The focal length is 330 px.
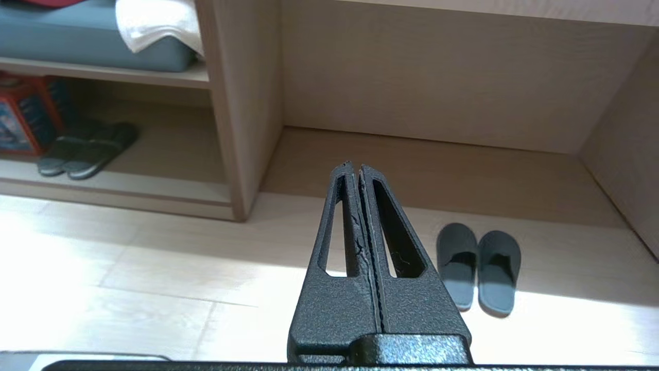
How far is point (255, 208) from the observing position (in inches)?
39.75

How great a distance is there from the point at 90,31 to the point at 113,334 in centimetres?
64.1

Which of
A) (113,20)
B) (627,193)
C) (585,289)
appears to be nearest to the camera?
(113,20)

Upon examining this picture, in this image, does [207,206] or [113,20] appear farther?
[207,206]

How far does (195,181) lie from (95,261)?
0.321 meters

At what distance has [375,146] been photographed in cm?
126.8

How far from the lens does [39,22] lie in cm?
67.3

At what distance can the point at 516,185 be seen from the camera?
1142 mm

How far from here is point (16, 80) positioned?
97.3 cm

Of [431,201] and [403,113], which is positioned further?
[403,113]

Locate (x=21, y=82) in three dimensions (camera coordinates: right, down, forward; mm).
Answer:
(-913, -306, 968)

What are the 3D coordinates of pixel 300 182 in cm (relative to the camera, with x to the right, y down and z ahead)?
(-10.2, -1.2, 110.4)

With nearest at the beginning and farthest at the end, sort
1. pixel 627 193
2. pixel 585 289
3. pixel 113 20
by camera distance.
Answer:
pixel 113 20 → pixel 585 289 → pixel 627 193

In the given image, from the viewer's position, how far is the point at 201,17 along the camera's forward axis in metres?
0.606

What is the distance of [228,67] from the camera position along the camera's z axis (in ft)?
2.278

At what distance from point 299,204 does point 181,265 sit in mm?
369

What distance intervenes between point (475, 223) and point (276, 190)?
0.627 meters

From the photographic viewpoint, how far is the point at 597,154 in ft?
3.856

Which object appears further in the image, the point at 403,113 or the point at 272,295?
the point at 403,113

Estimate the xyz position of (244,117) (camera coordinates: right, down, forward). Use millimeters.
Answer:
(-219, -171, 831)

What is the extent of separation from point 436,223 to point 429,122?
447 mm

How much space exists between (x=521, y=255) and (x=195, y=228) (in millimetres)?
922

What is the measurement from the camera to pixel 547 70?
3.603 ft
